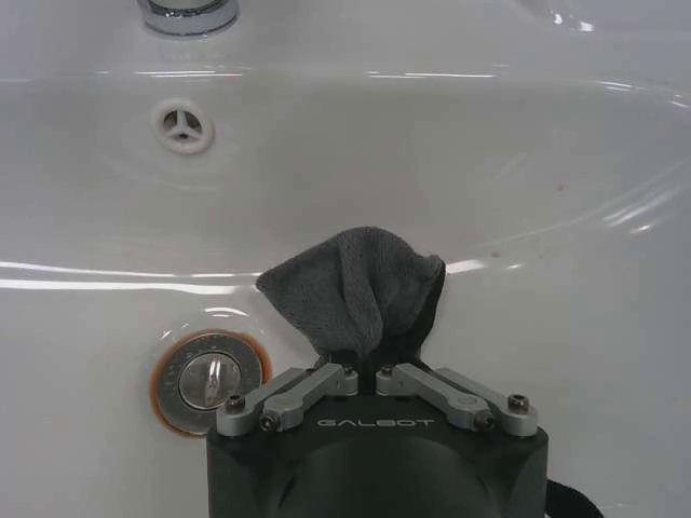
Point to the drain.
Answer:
[211, 380]

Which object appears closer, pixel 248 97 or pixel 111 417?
pixel 248 97

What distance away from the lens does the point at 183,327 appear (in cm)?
26.2

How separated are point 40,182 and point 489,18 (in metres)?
0.24

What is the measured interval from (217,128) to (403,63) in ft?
0.30

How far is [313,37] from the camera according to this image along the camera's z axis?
0.641ft

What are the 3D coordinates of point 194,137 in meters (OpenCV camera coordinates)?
(-0.068, -0.058, 0.195)

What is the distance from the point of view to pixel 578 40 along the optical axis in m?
0.20

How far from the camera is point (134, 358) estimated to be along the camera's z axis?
0.842 ft

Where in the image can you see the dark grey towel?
[351, 289]

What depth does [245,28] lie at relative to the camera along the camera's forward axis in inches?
7.72

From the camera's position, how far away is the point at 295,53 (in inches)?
7.40

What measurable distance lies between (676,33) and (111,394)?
351 millimetres

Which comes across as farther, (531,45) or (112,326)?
(112,326)

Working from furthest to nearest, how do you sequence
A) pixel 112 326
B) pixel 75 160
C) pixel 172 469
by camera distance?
pixel 112 326, pixel 172 469, pixel 75 160

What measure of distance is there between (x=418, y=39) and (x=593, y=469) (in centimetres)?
24.2

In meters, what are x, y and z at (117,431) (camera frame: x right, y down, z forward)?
(-0.128, 0.098, 0.240)

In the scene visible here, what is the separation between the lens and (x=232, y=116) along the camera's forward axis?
0.19 meters

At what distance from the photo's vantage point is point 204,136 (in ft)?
0.64
